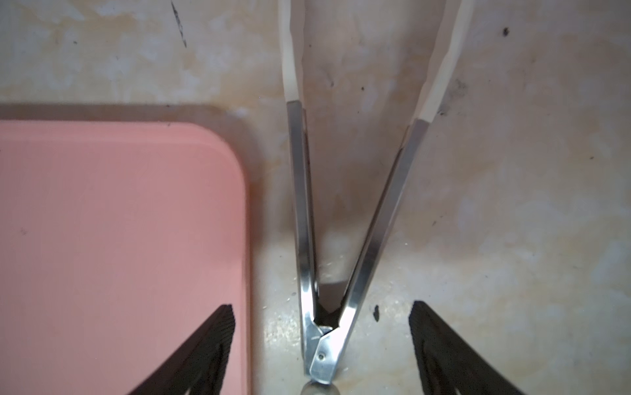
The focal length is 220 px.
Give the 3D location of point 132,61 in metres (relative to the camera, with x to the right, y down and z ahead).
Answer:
(-0.111, -0.073, 0.131)

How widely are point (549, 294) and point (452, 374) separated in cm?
11.2

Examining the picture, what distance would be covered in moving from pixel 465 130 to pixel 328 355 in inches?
5.68

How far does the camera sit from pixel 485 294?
129 millimetres

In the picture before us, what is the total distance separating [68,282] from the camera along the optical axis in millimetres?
141

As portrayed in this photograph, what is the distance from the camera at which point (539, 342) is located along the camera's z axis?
0.129 m

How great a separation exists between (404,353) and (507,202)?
0.335 feet

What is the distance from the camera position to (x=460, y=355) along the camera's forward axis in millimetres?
61

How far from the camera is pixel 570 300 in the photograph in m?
0.126

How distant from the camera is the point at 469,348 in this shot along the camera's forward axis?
6.3cm

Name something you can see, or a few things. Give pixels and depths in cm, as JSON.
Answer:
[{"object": "flat pink tray", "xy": [119, 239], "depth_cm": 13.7}]

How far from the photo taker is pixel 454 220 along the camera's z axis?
4.99 inches

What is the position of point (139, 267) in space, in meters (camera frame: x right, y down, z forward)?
(-0.112, 0.043, 0.138)

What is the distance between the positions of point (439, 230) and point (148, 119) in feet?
0.599

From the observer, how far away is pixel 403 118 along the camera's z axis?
0.124 m
